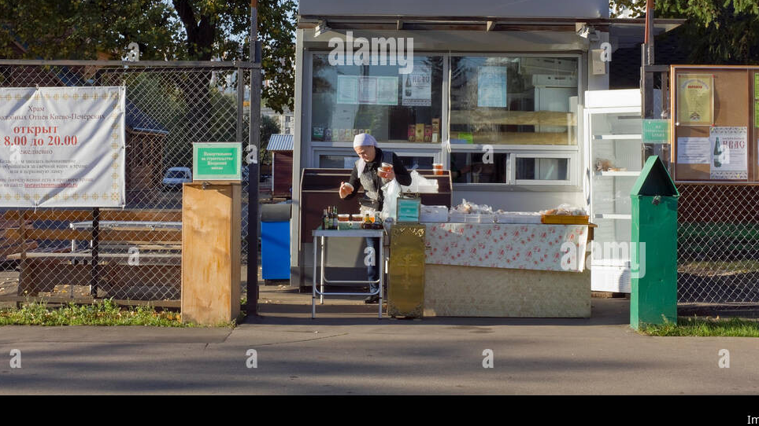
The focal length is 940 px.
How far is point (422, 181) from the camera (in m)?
10.375
